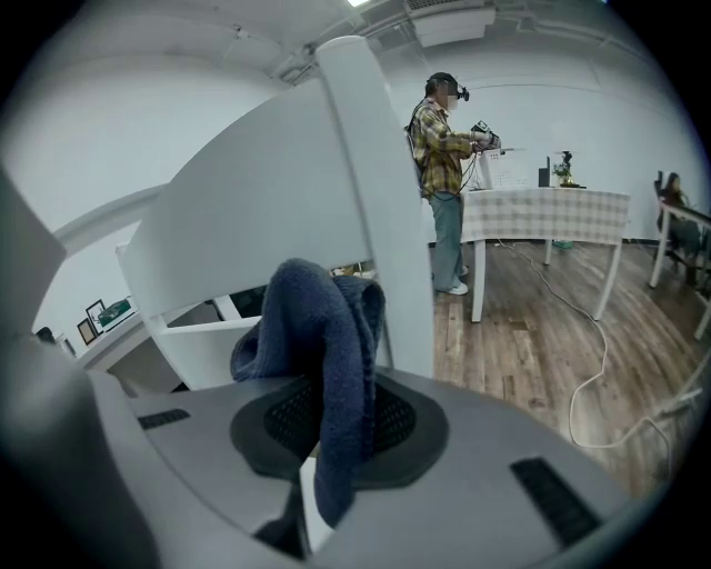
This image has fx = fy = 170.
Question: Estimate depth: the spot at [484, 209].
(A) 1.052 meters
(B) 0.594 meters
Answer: B

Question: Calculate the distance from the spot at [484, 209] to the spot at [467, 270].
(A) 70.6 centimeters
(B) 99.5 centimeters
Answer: B

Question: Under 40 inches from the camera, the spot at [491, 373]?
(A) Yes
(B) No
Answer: A

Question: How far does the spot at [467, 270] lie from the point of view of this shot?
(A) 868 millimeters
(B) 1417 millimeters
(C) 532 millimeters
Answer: B

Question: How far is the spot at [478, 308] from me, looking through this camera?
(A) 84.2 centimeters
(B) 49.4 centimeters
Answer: A

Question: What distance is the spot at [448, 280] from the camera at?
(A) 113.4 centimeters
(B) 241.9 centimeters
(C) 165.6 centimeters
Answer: A

